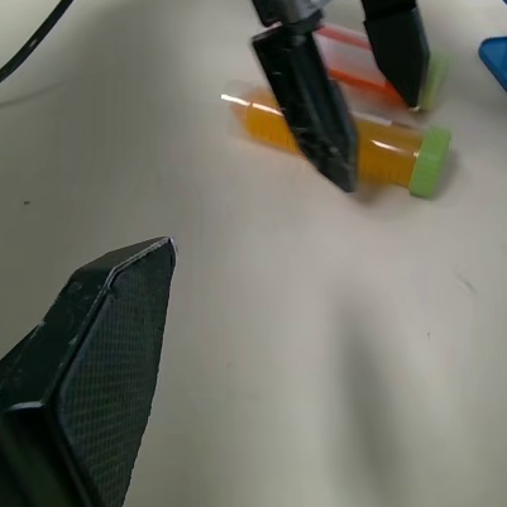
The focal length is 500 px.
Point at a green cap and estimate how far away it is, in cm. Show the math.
Position in the image: (435, 146)
Endpoints: (419, 196), (441, 128)
Size in pixels = √((441 - 419)² + (196 - 128)²) = 71 px
True size ≈ 3.3 cm
Distance from the camera = focal length · true size / size in pixels = 500 · 3.3 / 71 = 23.2 cm
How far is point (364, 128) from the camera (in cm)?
23.3
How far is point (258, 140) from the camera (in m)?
0.255
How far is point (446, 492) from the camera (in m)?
0.158
